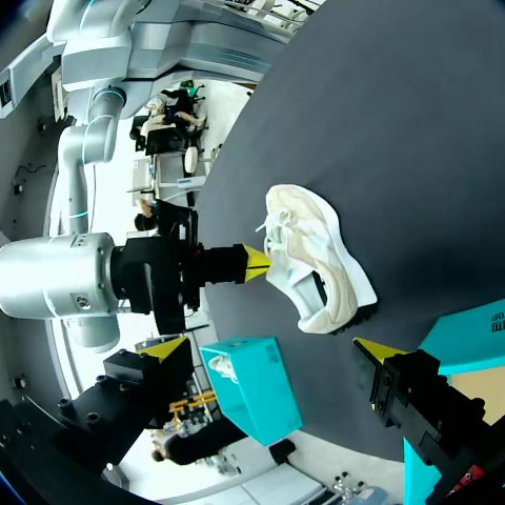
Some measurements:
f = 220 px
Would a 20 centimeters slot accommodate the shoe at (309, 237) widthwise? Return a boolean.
true
